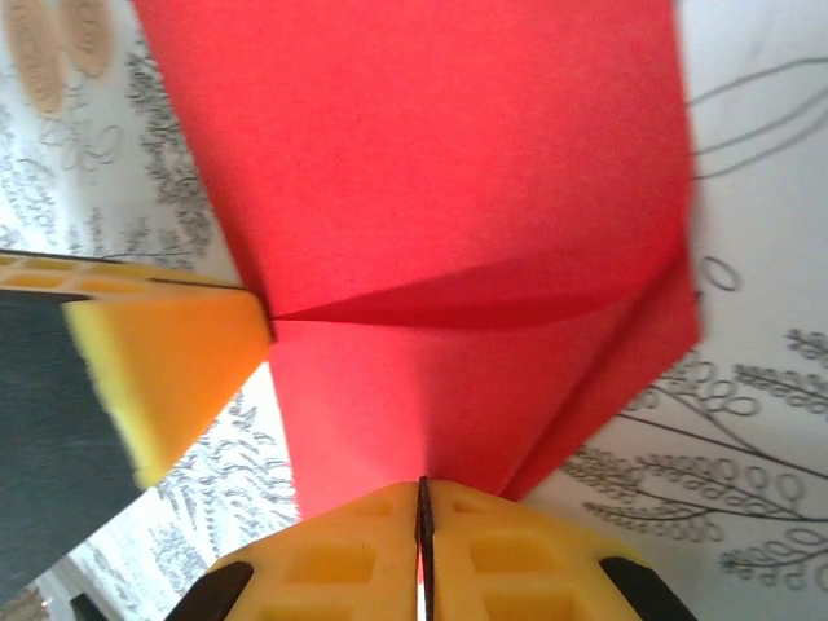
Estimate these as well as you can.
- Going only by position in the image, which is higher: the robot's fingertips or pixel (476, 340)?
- pixel (476, 340)
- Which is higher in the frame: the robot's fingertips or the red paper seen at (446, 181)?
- the red paper seen at (446, 181)
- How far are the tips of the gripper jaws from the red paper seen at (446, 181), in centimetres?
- 5.8 centimeters
